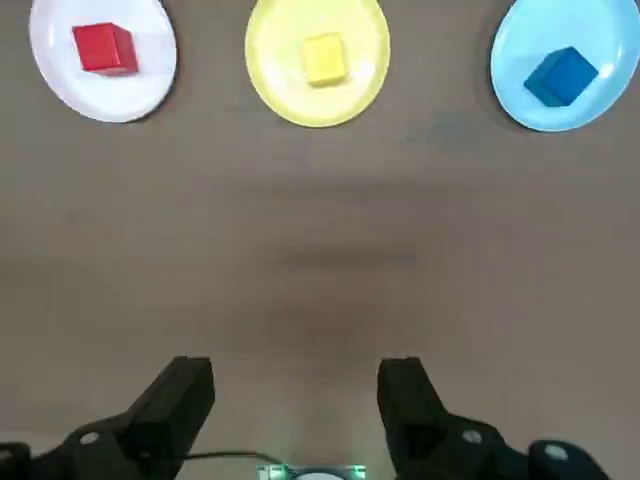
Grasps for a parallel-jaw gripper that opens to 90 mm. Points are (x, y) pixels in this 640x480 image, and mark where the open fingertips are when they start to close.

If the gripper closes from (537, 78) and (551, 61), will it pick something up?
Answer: No

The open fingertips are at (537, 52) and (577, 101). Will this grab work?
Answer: Yes

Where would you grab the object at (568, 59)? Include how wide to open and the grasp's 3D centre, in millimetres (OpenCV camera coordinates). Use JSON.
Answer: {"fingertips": [[553, 114], [562, 43]], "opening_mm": 86, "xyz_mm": [304, -213, 497]}

